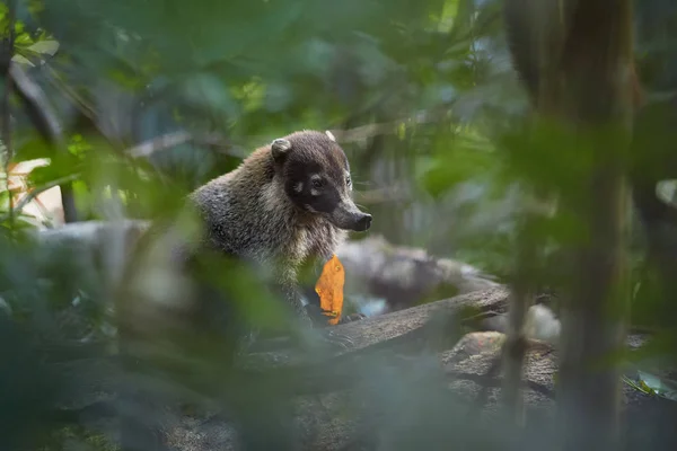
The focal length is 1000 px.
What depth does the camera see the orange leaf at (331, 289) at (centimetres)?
~96.8 centimetres
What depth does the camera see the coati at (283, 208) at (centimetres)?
~123.5 centimetres
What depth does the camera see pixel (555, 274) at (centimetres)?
~53.8 centimetres
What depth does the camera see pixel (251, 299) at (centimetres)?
~55.2 centimetres
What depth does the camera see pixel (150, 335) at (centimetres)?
~55.6 centimetres
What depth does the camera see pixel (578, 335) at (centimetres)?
~54.3 centimetres
